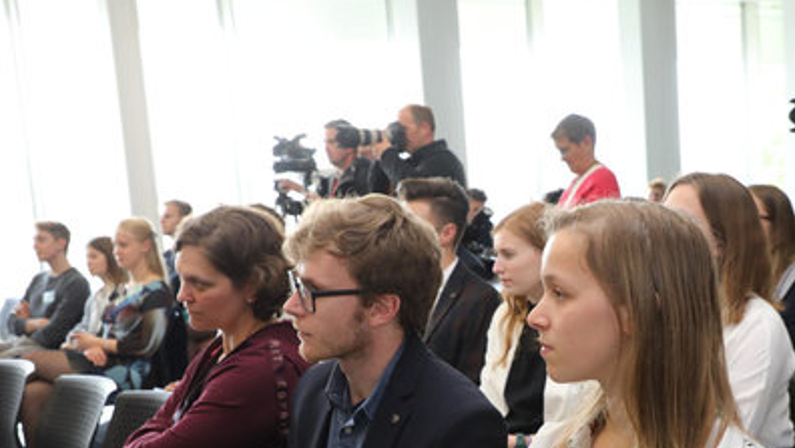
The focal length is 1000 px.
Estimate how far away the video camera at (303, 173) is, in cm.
457.0
